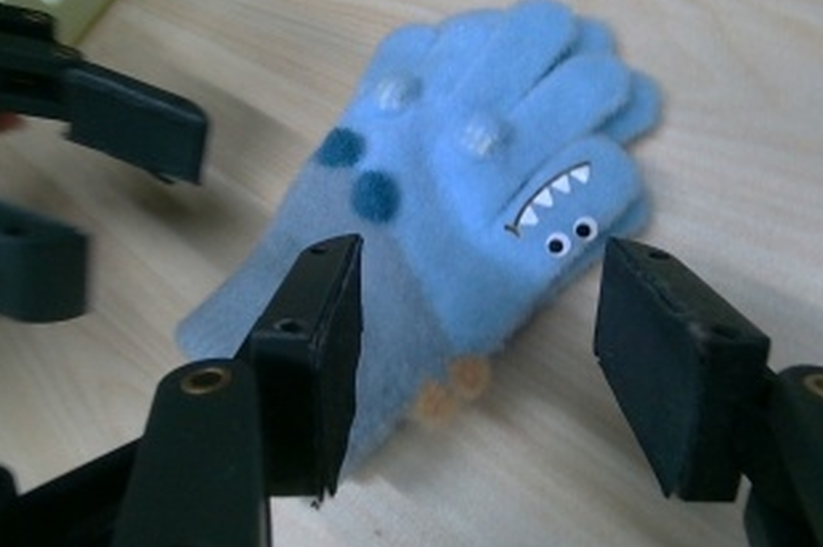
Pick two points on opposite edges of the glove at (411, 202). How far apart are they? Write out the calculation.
Real size: about 7.0 cm
Edges: (325, 140), (547, 299)
Size in pixels = sqrt((547 - 325)^2 + (299 - 140)^2) = 273 px
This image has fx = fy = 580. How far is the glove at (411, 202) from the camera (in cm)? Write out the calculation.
Distance = focal length * real size / size in pixels = 580 * 7.0 / 273 = 14.9 cm
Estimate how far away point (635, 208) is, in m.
0.140
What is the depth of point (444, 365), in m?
0.133
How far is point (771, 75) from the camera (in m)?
0.143
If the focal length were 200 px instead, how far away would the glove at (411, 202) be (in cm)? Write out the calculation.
Distance = focal length * real size / size in pixels = 200 * 7.0 / 273 = 5.1 cm
